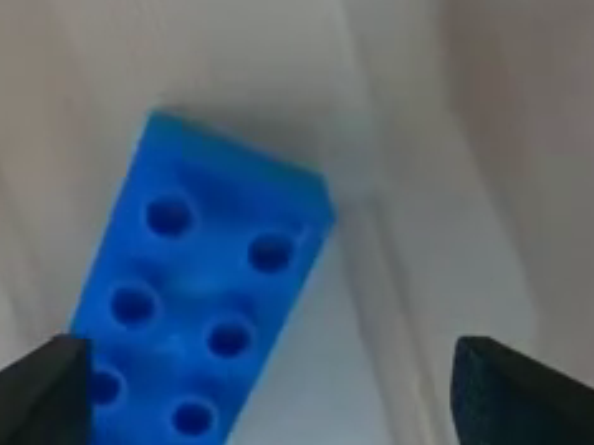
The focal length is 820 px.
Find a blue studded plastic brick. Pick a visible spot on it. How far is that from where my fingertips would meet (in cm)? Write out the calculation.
Where the fingertips would meet: pixel (289, 378), depth ≈ 11.0 cm
Blue studded plastic brick: pixel (221, 213), depth ≈ 13.4 cm
Forward = object depth − fingertip depth = 13.4 − 11.0 = 2.4 cm
Right of the fingertips ≈ -0.9 cm
Down from the fingertips ≈ -2.2 cm
Distance = √(forward² + right² + down²) = √(2.4² + (-0.9)² + (-2.2)²) = 3.4 cm
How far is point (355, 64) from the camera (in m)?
0.144
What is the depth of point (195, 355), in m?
0.139
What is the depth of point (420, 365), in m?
0.168
